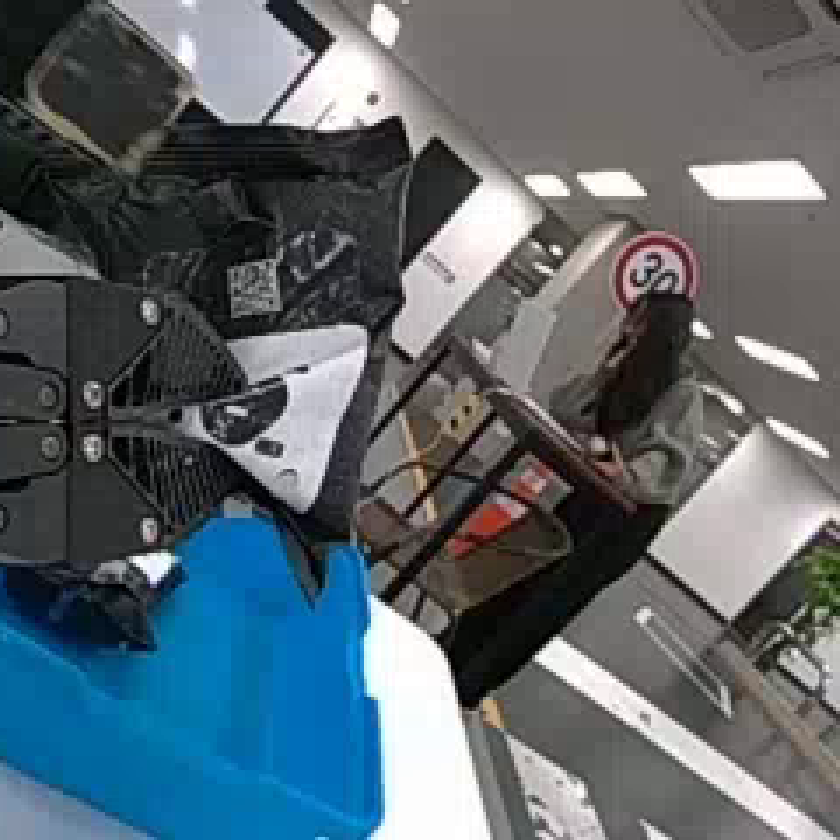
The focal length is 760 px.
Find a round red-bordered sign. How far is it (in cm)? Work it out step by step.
Location: (631, 264)
Edge pixels: (616, 272), (695, 260)
Apparent size = √((695 − 616)² + (272 − 260)²) = 80 px
Actual size ≈ 37.8 cm
Depth = focal length × actual size / apparent size = 760 × 37.8 / 80 = 359.1 cm
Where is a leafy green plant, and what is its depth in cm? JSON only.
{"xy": [834, 589], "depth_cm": 650.3}
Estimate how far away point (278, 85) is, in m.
6.535
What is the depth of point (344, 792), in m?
0.399
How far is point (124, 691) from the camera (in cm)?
42.8
